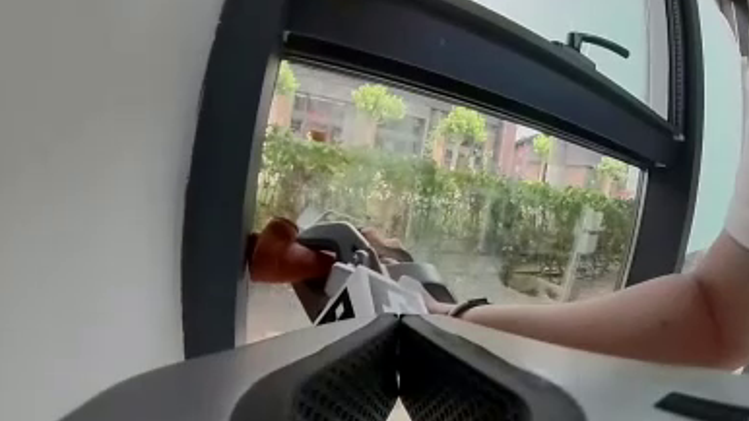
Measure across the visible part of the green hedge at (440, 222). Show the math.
True size ≈ 12.9 cm
Opposite edges: (436, 251), (450, 171)
Apparent size = sqrt((450 - 436)^2 + (251 - 171)^2) = 81 px
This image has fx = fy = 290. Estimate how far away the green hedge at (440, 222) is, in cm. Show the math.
Depth = focal length * true size / apparent size = 290 * 12.9 / 81 = 46.2 cm
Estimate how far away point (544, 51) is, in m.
0.330
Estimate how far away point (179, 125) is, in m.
0.166
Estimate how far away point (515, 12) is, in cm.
39.7
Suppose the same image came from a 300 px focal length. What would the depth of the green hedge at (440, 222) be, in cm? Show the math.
Depth = focal length * true size / apparent size = 300 * 12.9 / 81 = 47.8 cm
